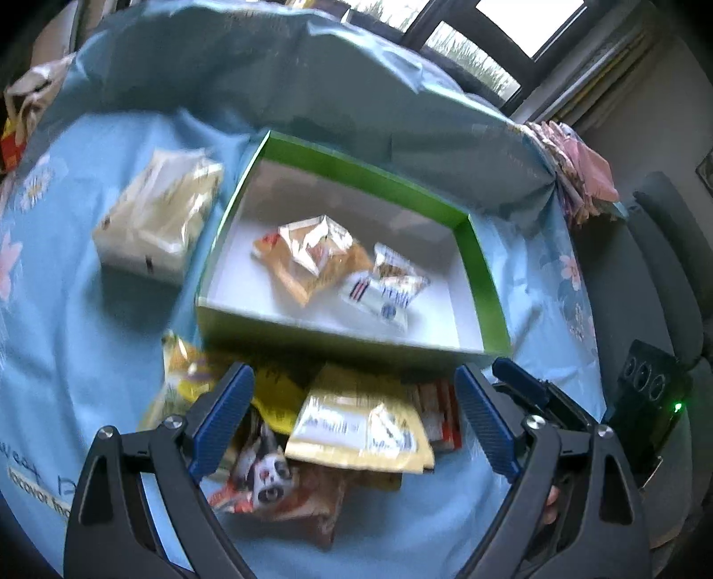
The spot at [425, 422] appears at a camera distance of 0.209 m.
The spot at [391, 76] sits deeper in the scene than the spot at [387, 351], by 0.171 m.
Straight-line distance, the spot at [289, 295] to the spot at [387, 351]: 0.102 m.
